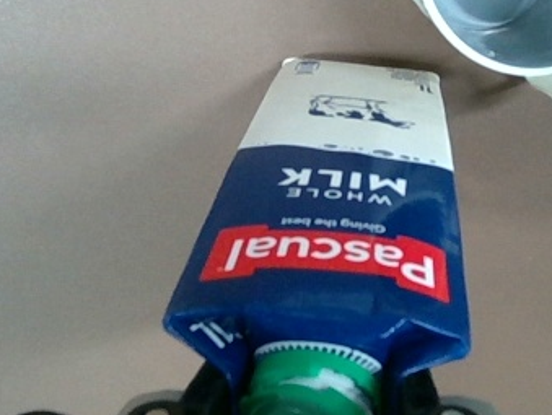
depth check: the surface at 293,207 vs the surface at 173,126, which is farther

The surface at 173,126.

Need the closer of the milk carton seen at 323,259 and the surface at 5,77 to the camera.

The milk carton seen at 323,259.

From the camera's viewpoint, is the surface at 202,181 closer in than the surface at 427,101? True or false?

False.

